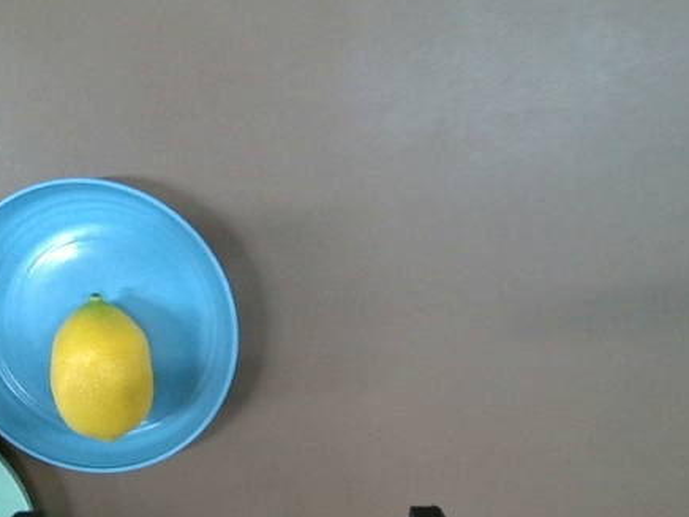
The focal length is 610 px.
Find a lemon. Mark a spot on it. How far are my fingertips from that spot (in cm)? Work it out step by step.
Where the fingertips would meet: at (230, 516), depth: about 16.4 cm
Lemon: at (100, 366), depth: about 36.1 cm
Ahead = object depth - fingertip depth = 36.1 - 16.4 = 19.7 cm
Right of the fingertips: about -9.0 cm
Down from the fingertips: about -1.7 cm
Total distance = sqrt(ahead^2 + right^2 + down^2) = sqrt(19.7^2 + (-9.0)^2 + (-1.7)^2) = 21.7 cm
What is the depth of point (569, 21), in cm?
35.6
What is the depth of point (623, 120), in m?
0.364
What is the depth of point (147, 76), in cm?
38.5
